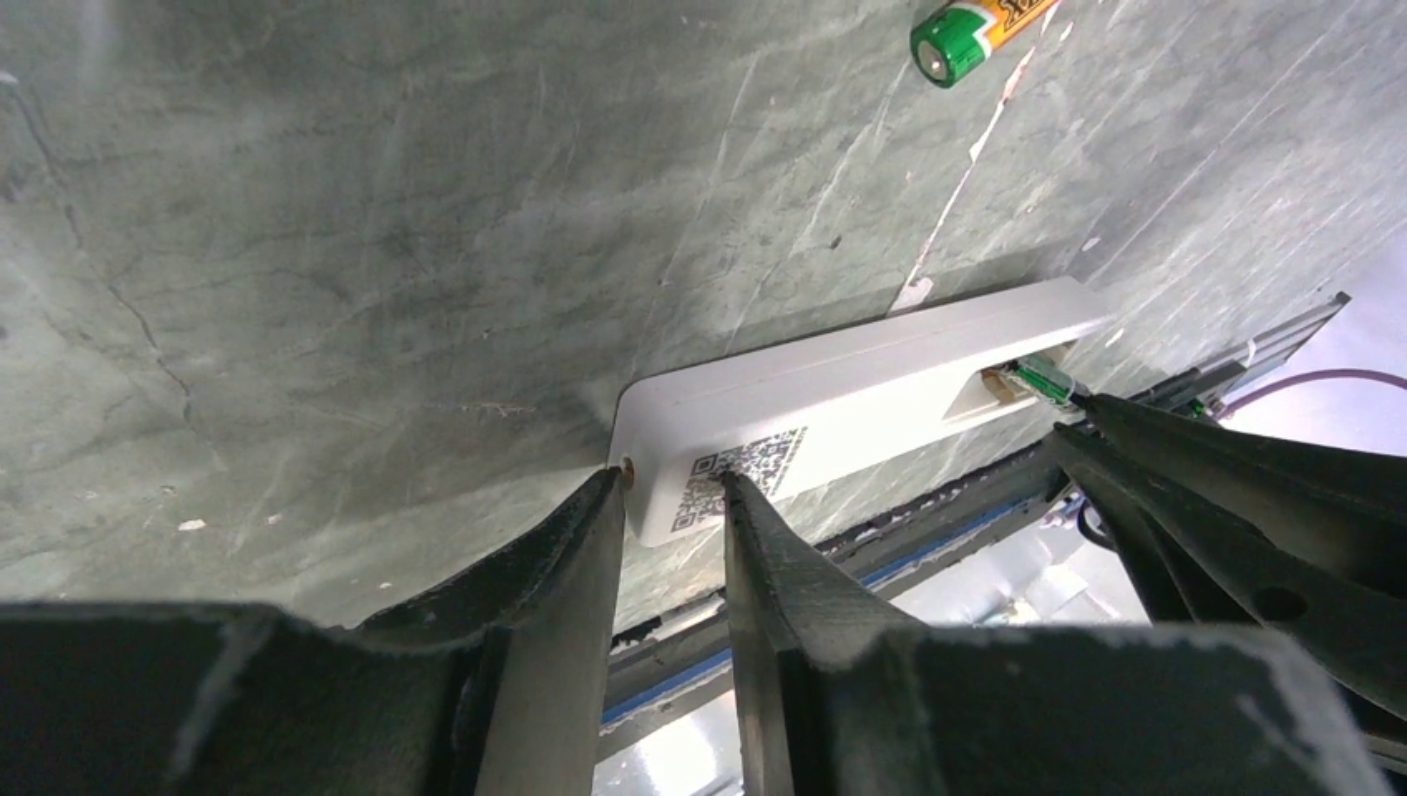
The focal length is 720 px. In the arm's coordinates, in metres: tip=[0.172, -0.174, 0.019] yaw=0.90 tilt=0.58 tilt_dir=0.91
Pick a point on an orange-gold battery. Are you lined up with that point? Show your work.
Orange-gold battery: at (959, 42)
Where the gripper would land: (672, 486)
Error right in the picture ≈ 0.056 m
Error up in the picture ≈ 0.078 m
Picture right, in the arm's axes = (cos(yaw), sin(yaw)) = (cos(0.90), sin(0.90)) = (0.622, 0.783)
Picture up, in the arm's axes = (-sin(yaw), cos(yaw)) = (-0.783, 0.622)
Move = error right · picture right + error up · picture up = 0.056 · (0.622, 0.783) + 0.078 · (-0.783, 0.622) = (-0.026, 0.092) m
New position = tip + move = (0.172, -0.174) + (-0.026, 0.092) = (0.146, -0.082) m
Length of the move = √((-0.026)² + 0.092²) = 0.096 m
Lined up (within 0.02 m)? 0.096 ≥ 0.02, so no
